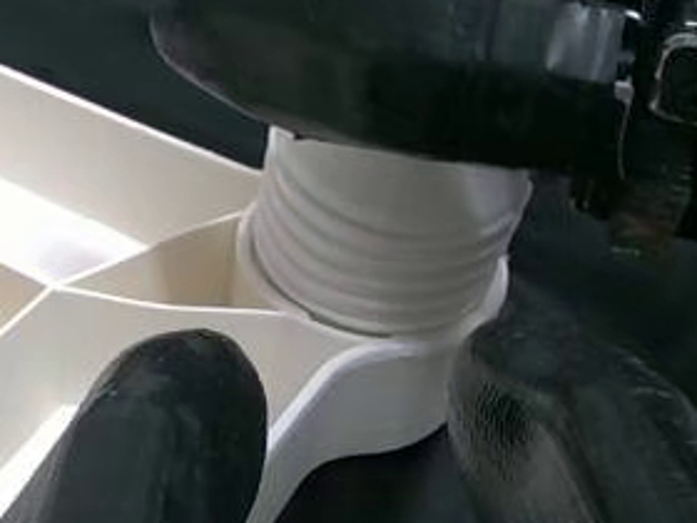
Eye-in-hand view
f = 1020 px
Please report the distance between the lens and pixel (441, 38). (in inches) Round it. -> Somewhere near 5 inches.
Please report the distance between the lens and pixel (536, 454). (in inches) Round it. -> Somewhere near 3 inches.
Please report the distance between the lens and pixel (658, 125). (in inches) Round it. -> Somewhere near 5 inches.
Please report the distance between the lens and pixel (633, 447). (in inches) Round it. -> Somewhere near 3 inches.
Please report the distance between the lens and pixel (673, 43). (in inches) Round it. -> Somewhere near 5 inches.
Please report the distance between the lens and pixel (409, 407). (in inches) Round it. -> Somewhere near 8 inches.
